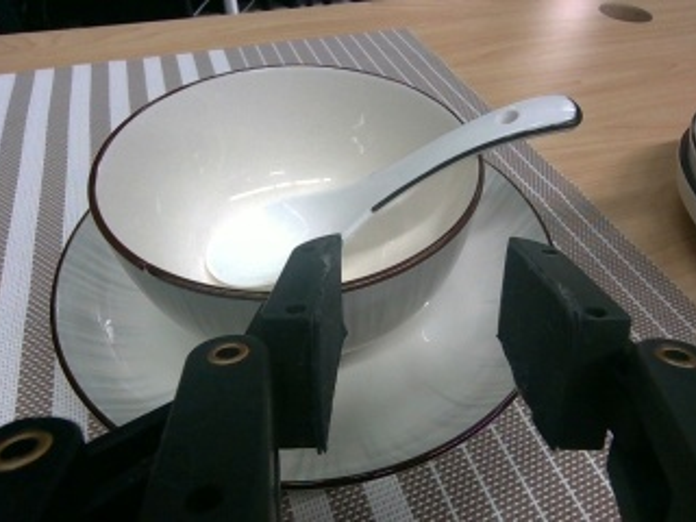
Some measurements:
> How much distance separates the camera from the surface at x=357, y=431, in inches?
That's 6.1 inches.
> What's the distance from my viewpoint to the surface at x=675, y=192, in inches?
9.9 inches.
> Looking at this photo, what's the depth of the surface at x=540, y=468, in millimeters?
The camera is 151 millimeters from the surface at x=540, y=468.
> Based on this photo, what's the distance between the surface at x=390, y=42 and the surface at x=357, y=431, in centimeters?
roughly 32.3 centimeters
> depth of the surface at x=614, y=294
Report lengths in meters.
The surface at x=614, y=294 sits about 0.200 meters away.
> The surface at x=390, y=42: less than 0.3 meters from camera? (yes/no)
No.
